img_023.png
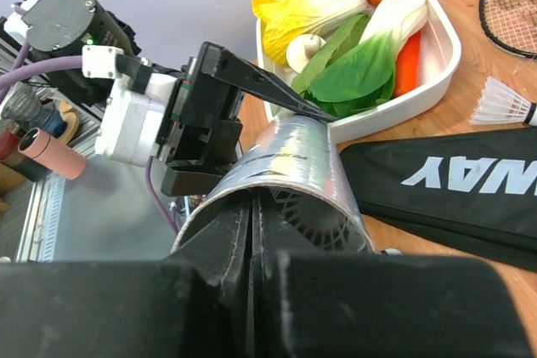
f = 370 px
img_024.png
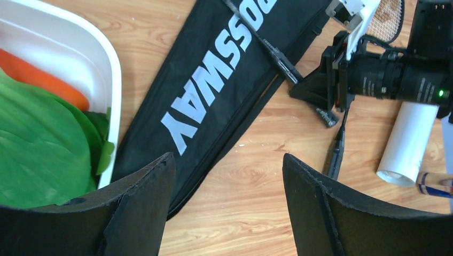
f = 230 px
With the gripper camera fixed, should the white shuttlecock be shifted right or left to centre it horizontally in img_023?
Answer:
Left
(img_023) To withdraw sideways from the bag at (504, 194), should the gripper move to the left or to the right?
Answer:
Left
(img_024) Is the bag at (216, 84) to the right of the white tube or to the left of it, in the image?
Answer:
Left
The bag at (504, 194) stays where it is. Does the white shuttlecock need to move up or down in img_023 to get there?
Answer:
Down
